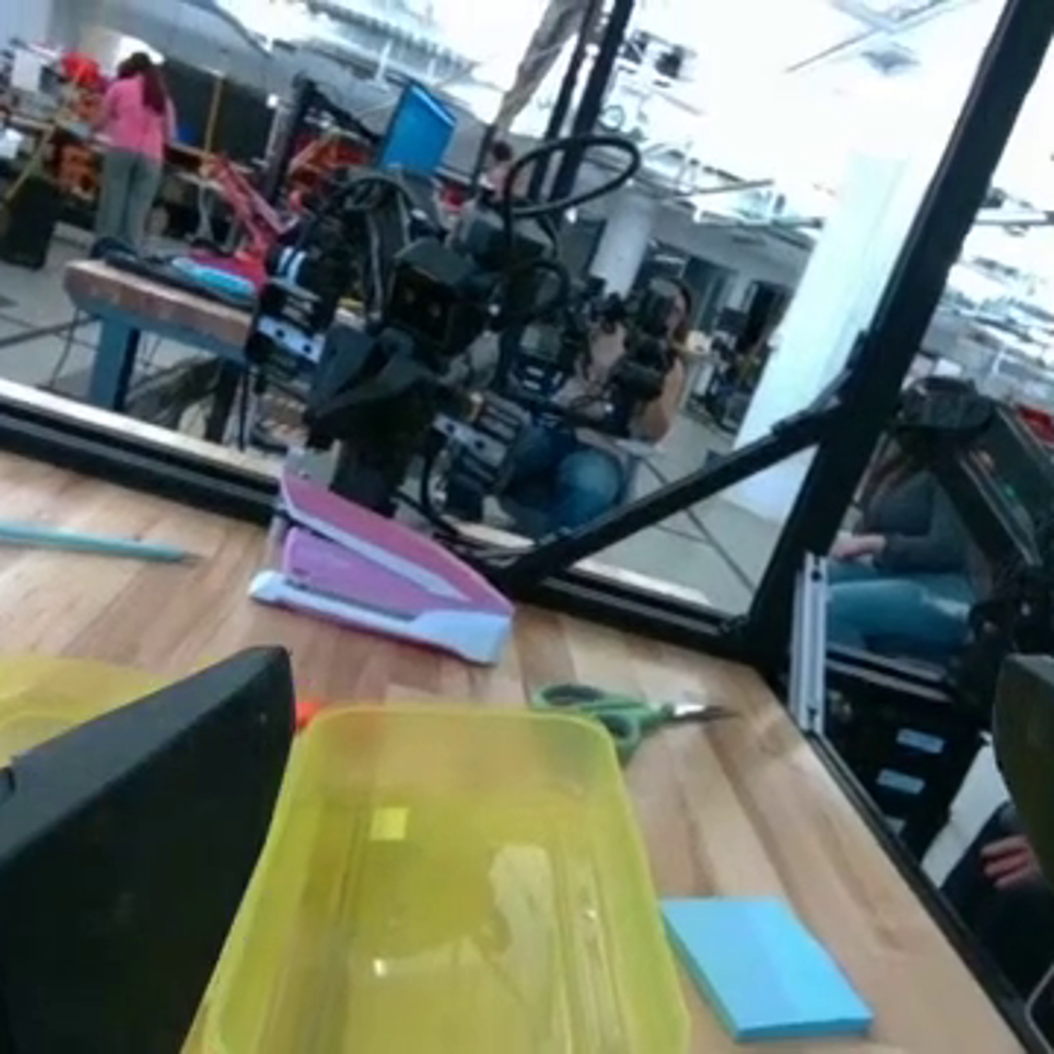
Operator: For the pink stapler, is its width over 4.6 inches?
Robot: No
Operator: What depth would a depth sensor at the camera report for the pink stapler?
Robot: 23.8 inches
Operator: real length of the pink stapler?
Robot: 6.0 inches
